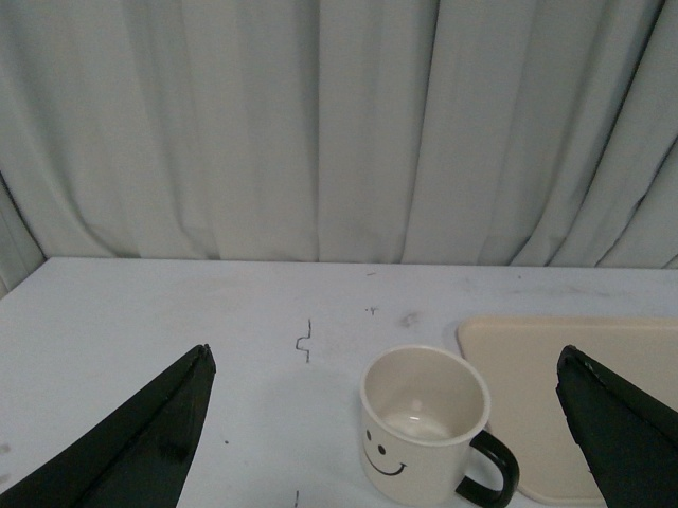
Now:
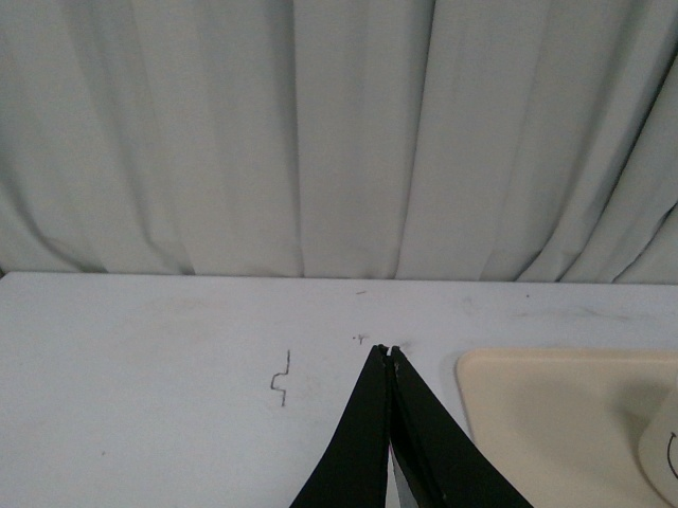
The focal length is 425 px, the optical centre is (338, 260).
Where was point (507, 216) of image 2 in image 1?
[500, 204]
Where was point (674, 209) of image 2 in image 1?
[644, 198]
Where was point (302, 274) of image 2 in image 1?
[317, 259]
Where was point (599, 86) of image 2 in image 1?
[575, 90]
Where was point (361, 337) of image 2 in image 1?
[373, 309]
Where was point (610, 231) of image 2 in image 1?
[590, 217]
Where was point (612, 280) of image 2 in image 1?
[594, 265]
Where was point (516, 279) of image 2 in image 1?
[509, 264]
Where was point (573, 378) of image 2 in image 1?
[559, 341]
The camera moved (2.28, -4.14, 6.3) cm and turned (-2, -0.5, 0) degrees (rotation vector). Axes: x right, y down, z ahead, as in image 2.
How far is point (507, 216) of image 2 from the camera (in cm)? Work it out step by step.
In image 1: (500, 204)
Lens distortion: small
Corrected for the turn = (500, 204) rotated by (2, 0.5, 0) degrees = (505, 189)
Parallax in y = 189 - 216 = -27 px
Pixels from centre = 189 - 260 = -71 px
Depth = (focal length · move down - pixels from centre · move ahead) / parallax = (425 · (-4.14) - (-71) · 6.3) / (-27) = (-1759.5 - (-447.3)) / (-27) = -1312.2 / (-27) = 48.6 cm
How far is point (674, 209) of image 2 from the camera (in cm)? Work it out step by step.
In image 1: (644, 198)
Lens distortion: small
Corrected for the turn = (644, 198) rotated by (2, 0.5, 0) degrees = (651, 182)
Parallax in y = 182 - 209 = -27 px
Pixels from centre = 182 - 260 = -78 px
Depth = (focal length · move down - pixels from centre · move ahead) / parallax = (425 · (-4.14) - (-78) · 6.3) / (-27) = (-1759.5 - (-491.4)) / (-27) = -1268.1 / (-27) = 47.0 cm
